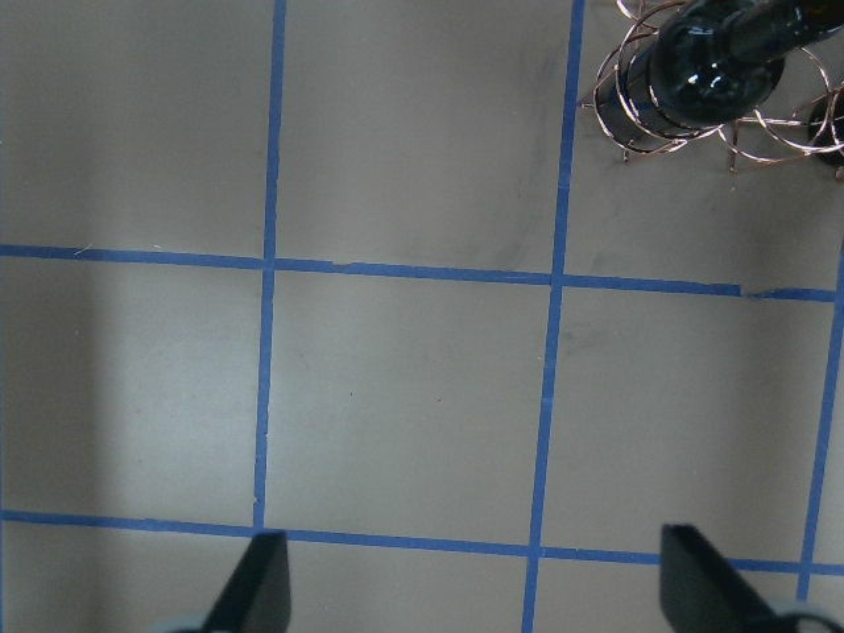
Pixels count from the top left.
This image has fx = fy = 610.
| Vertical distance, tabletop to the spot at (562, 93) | 0.0 inches |
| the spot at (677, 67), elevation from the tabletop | 6.5 inches |
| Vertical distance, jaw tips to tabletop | 14.3 inches |
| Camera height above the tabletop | 20.3 inches |
